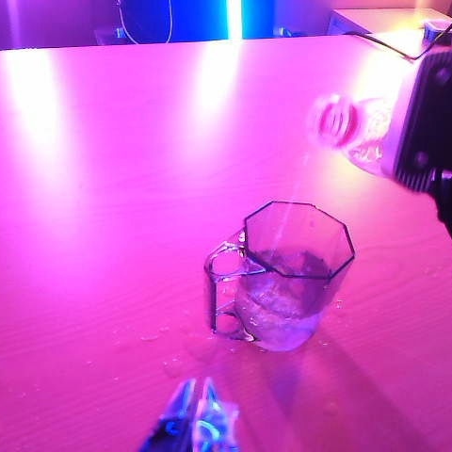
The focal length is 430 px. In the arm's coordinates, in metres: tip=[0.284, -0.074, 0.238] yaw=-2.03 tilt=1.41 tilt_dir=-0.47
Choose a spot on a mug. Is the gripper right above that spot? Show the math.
Mug: at (285, 287)
Spot straight below the gripper: below the picture
Offset right in the picture ≈ 0.045 m
Offset up in the picture ≈ 0.147 m
Picture right, in the arm's axes = (cos(yaw), sin(yaw)) = (cos(-2.03), sin(-2.03)) = (-0.443, -0.896)
Picture up, in the arm's axes = (-sin(yaw), cos(yaw)) = (0.896, -0.443)
Move = offset right * picture right + offset up * picture up = 0.045 * (-0.443, -0.896) + 0.147 * (0.896, -0.443) = (0.112, -0.105) m
Goal = tip + move = (0.284, -0.074) + (0.112, -0.105) = (0.396, -0.179) m
Distance to move = sqrt(0.112^2 + (-0.105)^2) = 0.154 m
Lined up (within 0.02 m)? 0.154 >= 0.02, so no
